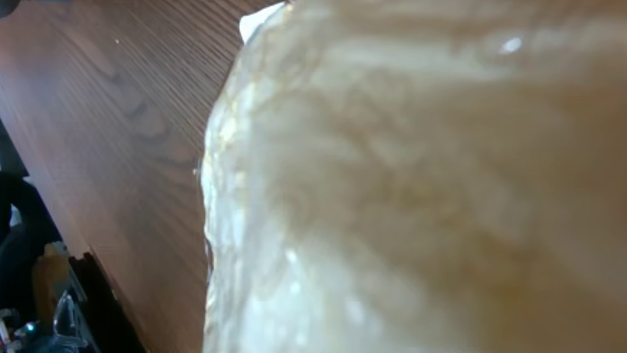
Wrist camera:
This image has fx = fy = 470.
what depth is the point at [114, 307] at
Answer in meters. 0.391 m.
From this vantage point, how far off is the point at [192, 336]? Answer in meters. 0.280 m.
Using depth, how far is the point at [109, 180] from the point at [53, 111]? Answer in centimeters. 13.8 cm.
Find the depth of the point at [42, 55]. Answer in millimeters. 422 mm.
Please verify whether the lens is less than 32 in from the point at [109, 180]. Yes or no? Yes.
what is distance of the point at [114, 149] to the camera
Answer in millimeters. 323 mm.
